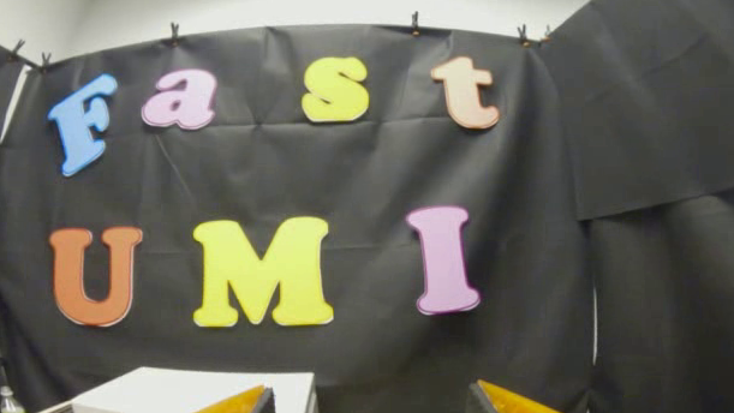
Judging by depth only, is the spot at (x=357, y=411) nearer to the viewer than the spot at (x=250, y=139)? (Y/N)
Y

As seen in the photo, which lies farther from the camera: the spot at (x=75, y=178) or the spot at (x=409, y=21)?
the spot at (x=409, y=21)

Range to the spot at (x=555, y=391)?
90.3 centimeters

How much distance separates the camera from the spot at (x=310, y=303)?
95.0 centimeters

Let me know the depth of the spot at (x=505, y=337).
95.2 centimeters

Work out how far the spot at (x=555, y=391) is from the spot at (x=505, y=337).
26.6 centimeters

